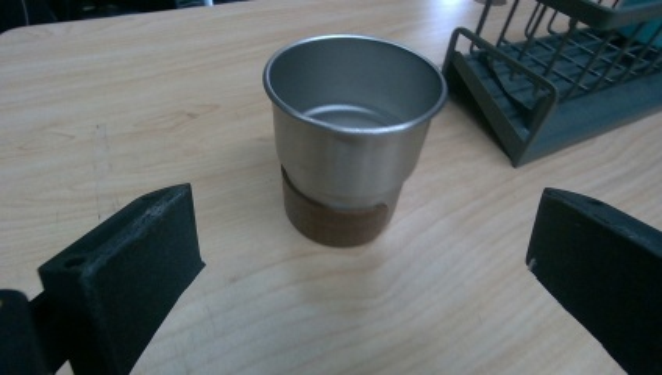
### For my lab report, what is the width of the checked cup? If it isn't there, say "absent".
absent

